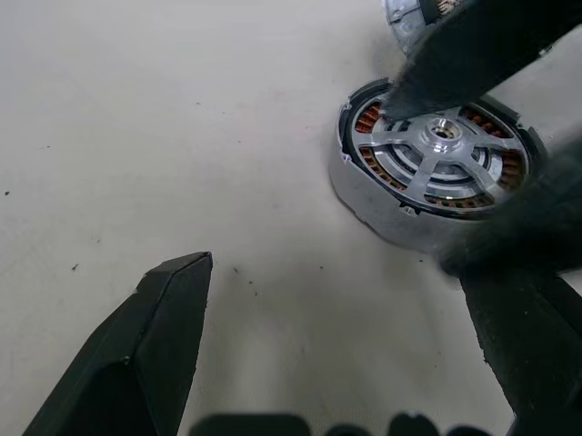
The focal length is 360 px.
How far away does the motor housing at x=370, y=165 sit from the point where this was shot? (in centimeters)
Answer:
Approximately 13.1 cm.
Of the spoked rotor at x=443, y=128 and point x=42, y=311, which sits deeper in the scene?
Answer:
the spoked rotor at x=443, y=128
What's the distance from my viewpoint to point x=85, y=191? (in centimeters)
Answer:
Roughly 14.4 cm from the viewpoint.
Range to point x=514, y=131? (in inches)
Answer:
Depth: 5.6 in.
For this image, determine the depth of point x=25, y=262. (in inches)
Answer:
I'd say 4.9 in.
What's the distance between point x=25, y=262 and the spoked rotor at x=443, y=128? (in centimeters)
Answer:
roughly 16.0 cm
